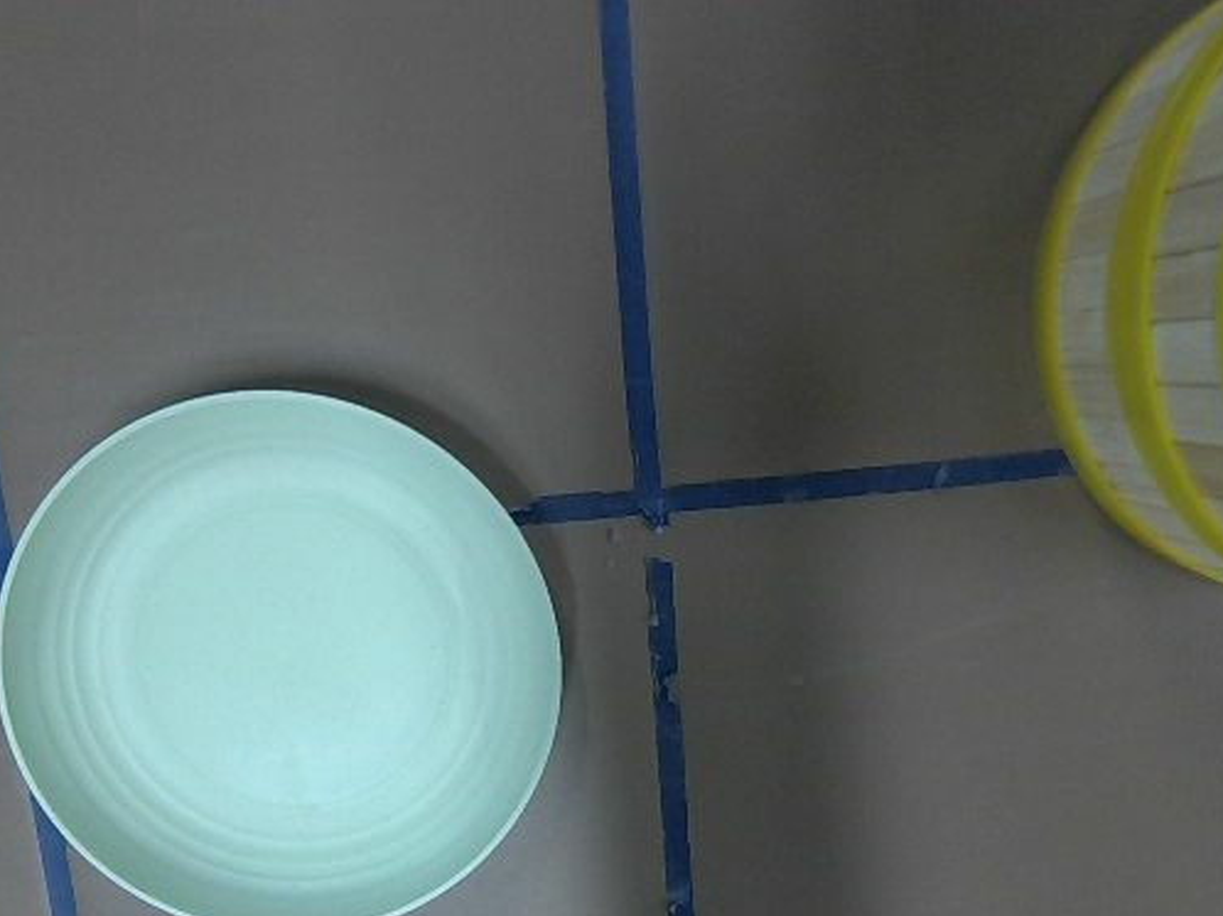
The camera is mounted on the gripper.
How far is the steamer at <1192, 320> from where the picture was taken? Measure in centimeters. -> approx. 31.2 centimeters
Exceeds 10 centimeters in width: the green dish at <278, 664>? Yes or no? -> yes
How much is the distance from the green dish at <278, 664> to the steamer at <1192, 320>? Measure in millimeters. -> approx. 317 millimeters
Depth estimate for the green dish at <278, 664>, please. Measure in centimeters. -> approx. 42.8 centimeters
